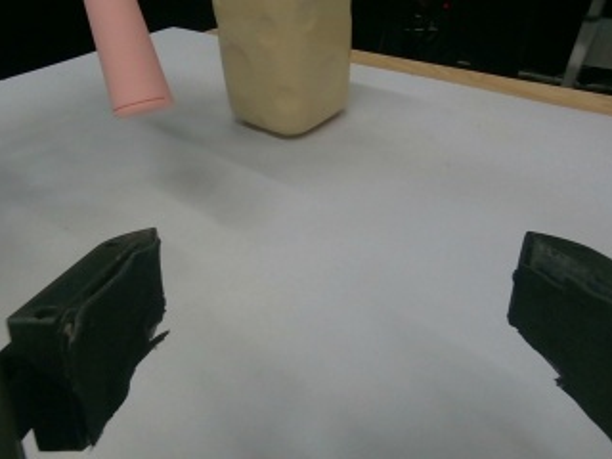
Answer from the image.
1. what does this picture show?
it's a gripper's view of a pale table with a beige dimpled object and a pink cylindrical object near the top.
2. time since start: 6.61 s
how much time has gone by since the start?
6.61 seconds
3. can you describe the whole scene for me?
two dark gripper fingers with worn, ragged edges reach in from the left and right over a pale tabletop. towards the back there's a beige object with a dimpled surface, and a pink cylindrical thing sticks in from the top left. the background behind the table is mostly dark.
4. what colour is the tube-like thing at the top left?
it's pink.
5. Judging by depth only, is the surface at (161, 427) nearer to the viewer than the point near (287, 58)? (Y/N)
Y
